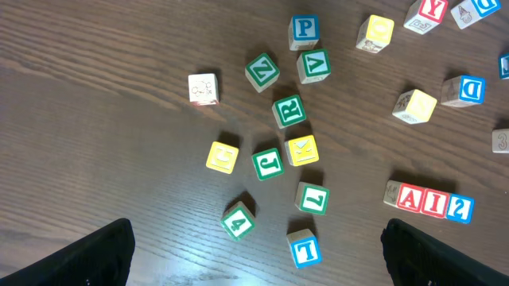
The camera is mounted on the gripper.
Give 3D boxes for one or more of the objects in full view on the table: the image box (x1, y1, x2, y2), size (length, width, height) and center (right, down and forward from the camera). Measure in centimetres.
- white letter block: [188, 73, 220, 106]; [3.2, 3.1, 3.1]; [-5.8, -6.1, 30.6] cm
- green letter block: [295, 182, 329, 215]; [3.4, 3.1, 3.0]; [6.6, 6.4, 30.6] cm
- green letter block: [297, 49, 331, 84]; [3.3, 3.2, 3.1]; [6.9, -8.9, 31.0] cm
- yellow letter block: [393, 90, 437, 124]; [3.3, 3.2, 3.1]; [19.2, -4.2, 31.2] cm

